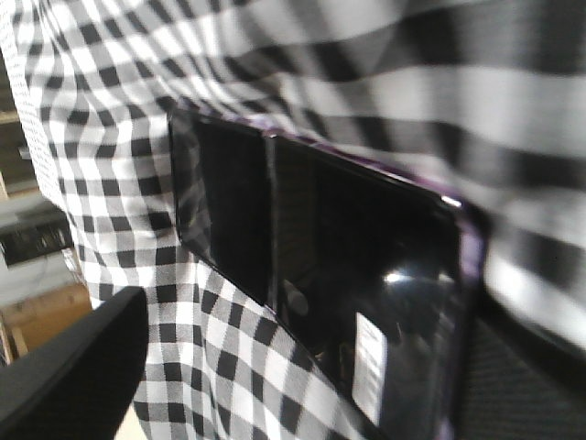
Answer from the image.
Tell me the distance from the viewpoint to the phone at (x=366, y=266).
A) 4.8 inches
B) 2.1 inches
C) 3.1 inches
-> A
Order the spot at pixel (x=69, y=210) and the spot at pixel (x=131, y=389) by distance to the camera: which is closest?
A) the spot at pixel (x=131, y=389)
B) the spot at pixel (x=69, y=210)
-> A
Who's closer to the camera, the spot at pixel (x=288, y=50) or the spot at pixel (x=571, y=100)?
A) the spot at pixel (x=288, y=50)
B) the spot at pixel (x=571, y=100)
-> B
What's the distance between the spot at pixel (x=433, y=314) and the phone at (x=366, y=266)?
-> 0.9 inches
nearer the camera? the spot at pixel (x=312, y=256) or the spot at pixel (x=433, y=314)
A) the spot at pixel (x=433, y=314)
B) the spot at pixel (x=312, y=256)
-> A
